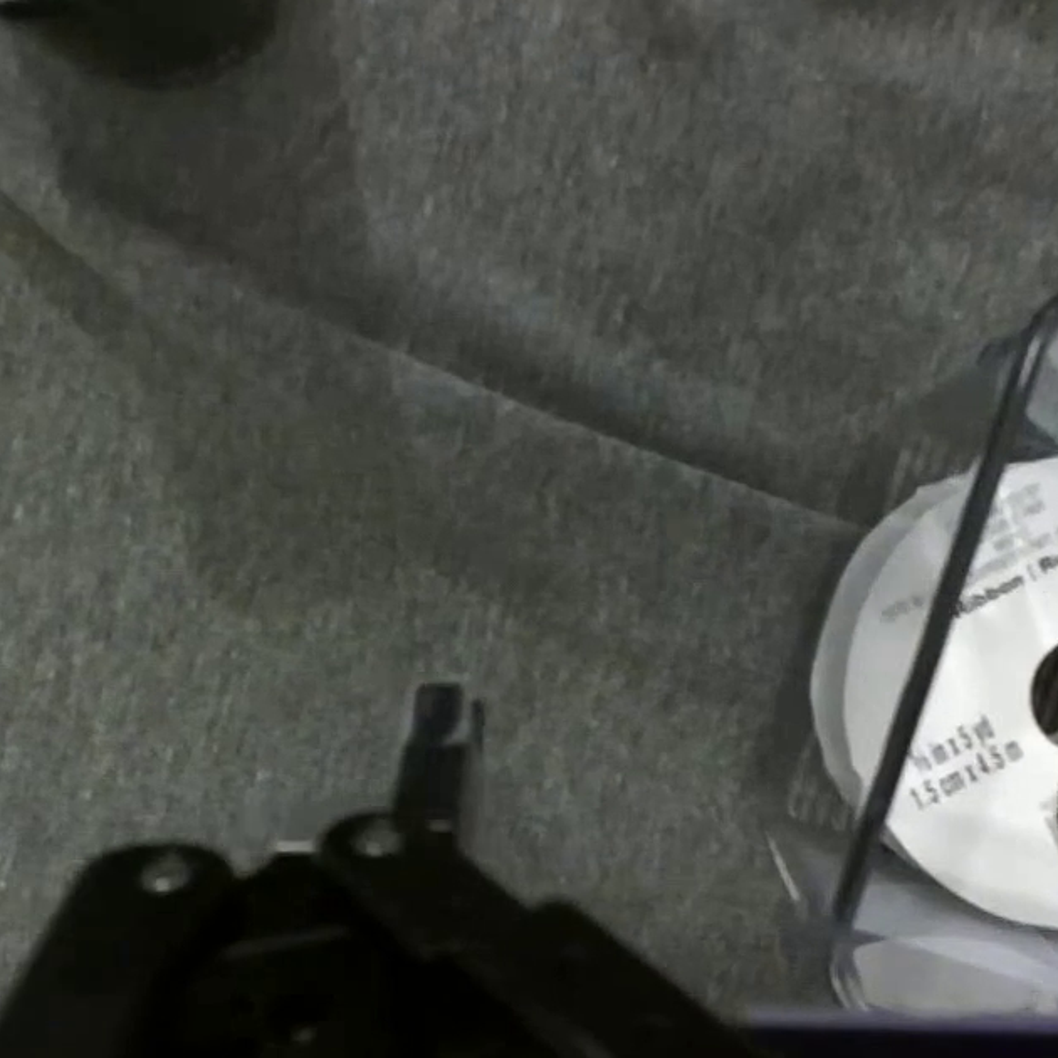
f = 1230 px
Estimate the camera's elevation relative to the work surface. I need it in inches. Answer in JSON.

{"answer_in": 9.2}

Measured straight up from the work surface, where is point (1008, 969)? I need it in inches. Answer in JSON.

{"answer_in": 1.5}

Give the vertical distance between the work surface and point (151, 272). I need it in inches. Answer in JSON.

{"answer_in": 0.0}

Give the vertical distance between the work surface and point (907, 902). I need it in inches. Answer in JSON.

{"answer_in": 1.3}

